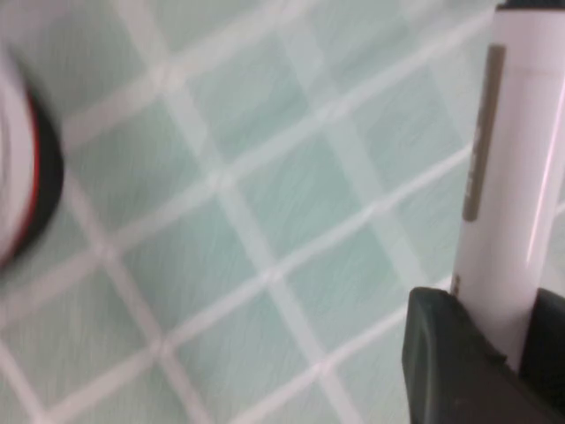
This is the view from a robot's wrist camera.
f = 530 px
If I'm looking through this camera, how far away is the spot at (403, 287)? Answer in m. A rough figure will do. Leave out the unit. 0.22
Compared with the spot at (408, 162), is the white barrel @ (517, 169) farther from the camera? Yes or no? no
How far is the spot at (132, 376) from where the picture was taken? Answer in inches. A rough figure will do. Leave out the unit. 8
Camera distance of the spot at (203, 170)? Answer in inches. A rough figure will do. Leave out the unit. 8
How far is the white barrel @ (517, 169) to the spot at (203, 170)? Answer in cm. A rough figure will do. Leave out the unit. 13
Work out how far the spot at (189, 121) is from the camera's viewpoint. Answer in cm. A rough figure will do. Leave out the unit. 21
